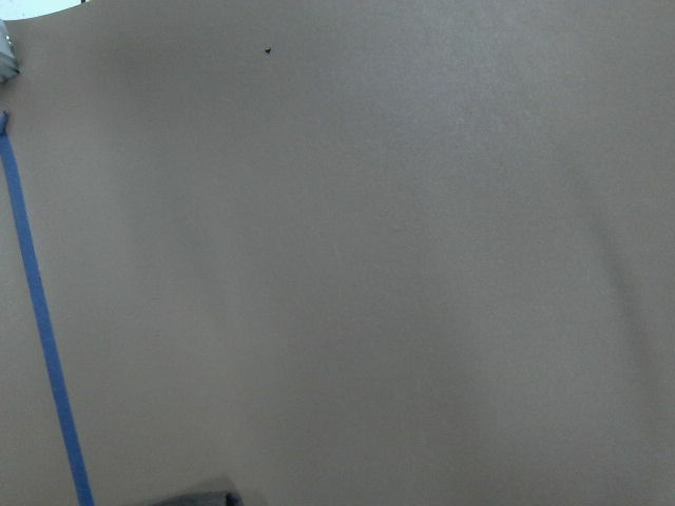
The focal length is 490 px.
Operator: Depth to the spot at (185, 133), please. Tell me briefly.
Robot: It's roughly 0.291 meters from the lens.
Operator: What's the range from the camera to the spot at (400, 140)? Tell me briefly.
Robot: That's 0.263 meters.
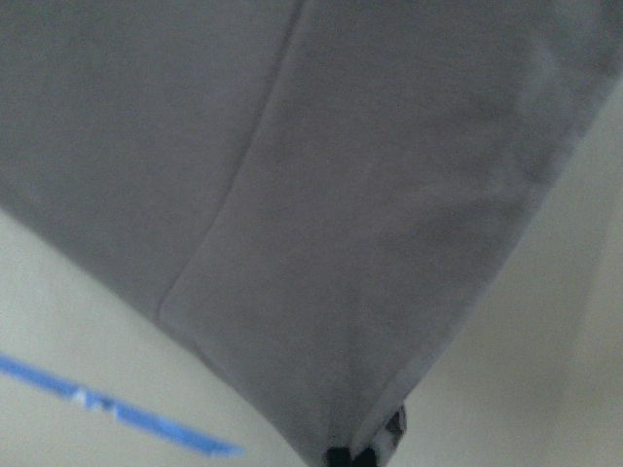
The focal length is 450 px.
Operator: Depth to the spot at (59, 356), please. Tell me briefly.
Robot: It's roughly 0.233 meters from the lens.
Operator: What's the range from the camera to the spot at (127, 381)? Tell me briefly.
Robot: That's 0.224 meters.
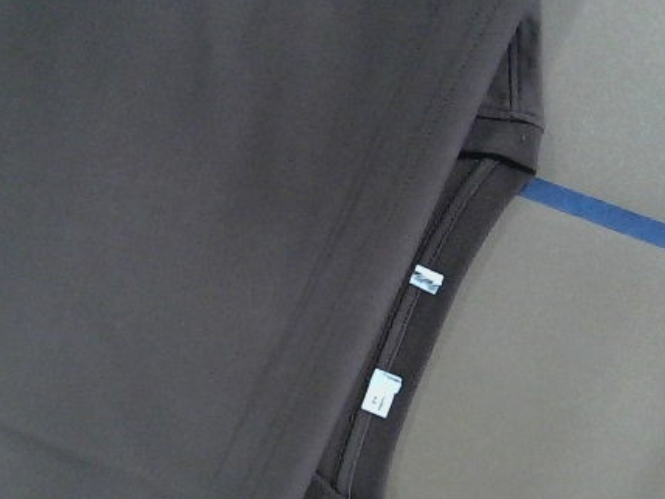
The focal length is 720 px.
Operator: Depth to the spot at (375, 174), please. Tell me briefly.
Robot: It's roughly 0.326 meters from the lens.
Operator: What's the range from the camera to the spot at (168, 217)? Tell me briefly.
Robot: That's 0.346 meters.
